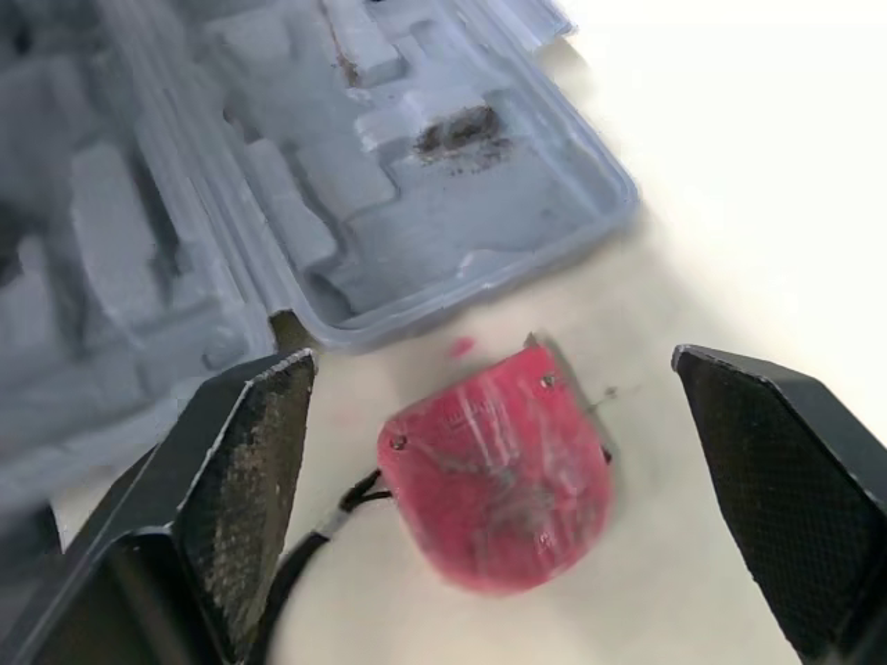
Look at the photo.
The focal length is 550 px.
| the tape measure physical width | 5.9 centimetres |
